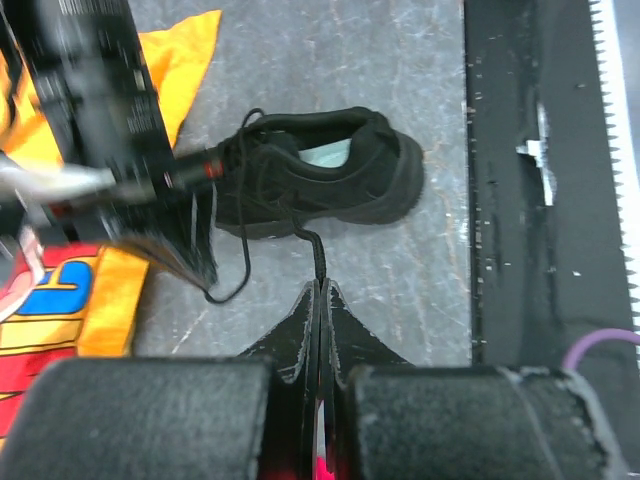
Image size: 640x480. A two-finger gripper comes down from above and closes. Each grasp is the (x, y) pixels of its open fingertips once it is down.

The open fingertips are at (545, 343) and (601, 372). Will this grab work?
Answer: Yes

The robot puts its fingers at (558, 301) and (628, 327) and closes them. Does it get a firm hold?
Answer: No

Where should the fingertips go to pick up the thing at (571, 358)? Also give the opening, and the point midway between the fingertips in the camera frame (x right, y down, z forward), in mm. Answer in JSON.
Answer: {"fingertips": [[550, 333], [604, 371]], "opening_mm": 45, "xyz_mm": [203, 89, 314]}

